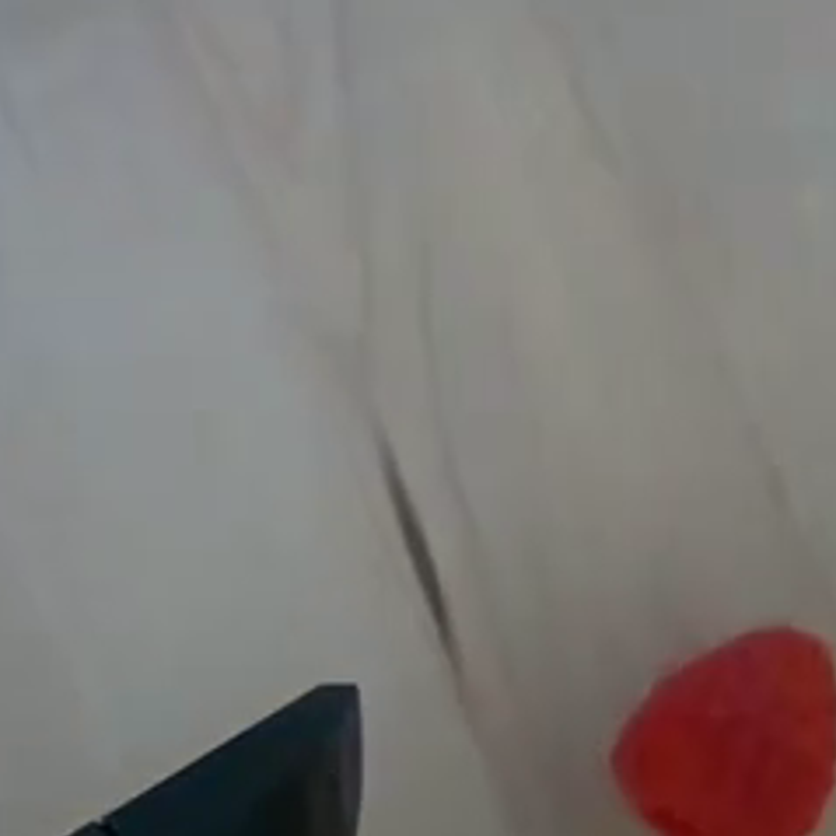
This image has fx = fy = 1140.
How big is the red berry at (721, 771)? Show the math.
Real size ≈ 3.0 cm
Edges: (658, 835), (833, 659)
Size in pixels = √((833 - 658)² + (835 - 659)²) = 248 px
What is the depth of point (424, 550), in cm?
14.2
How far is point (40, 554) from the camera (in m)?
0.14
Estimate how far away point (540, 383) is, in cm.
14.4
